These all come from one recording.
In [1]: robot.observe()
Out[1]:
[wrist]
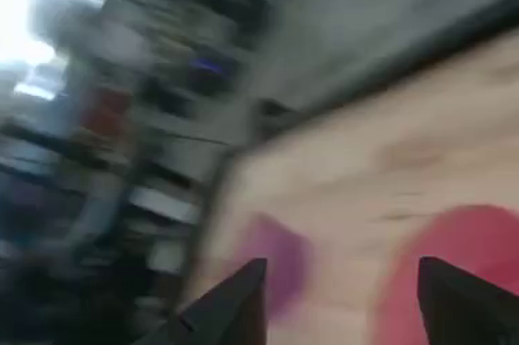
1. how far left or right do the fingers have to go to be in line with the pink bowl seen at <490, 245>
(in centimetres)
10.6 centimetres to the right.
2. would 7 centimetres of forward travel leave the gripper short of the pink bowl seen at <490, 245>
Yep.
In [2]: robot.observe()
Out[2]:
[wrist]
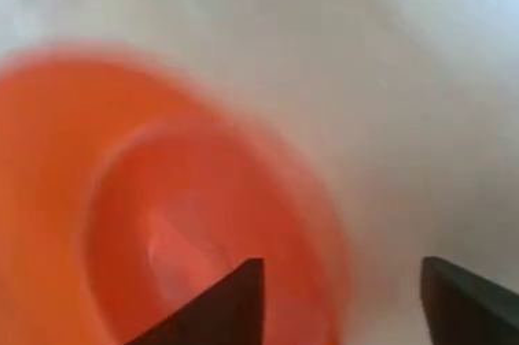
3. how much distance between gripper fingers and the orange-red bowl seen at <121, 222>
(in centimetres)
7.7 centimetres.
